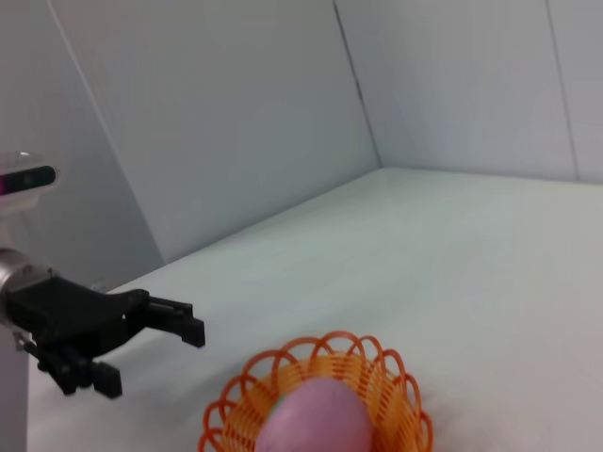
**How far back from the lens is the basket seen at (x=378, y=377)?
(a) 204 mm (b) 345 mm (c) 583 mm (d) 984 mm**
b

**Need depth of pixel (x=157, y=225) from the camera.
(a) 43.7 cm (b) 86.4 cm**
b

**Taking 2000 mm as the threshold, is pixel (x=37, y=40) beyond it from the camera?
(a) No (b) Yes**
a

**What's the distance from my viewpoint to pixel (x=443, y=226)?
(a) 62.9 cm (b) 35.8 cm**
a

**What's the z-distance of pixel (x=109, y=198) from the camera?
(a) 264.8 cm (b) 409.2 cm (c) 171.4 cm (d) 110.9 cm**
d

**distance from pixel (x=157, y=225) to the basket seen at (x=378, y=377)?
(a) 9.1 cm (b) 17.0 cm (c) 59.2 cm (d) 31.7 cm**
c

